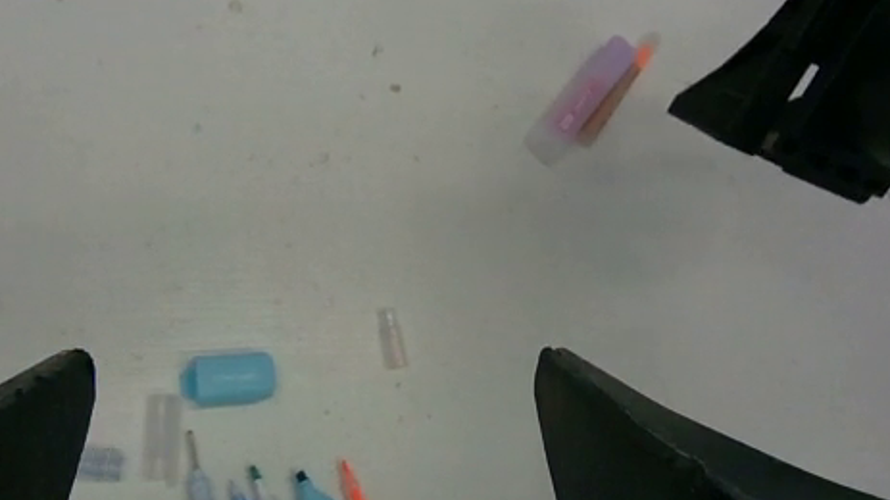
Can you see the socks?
no
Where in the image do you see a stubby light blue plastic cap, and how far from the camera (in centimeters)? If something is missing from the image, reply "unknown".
(227,379), 37 cm
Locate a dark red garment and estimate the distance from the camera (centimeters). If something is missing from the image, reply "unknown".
unknown
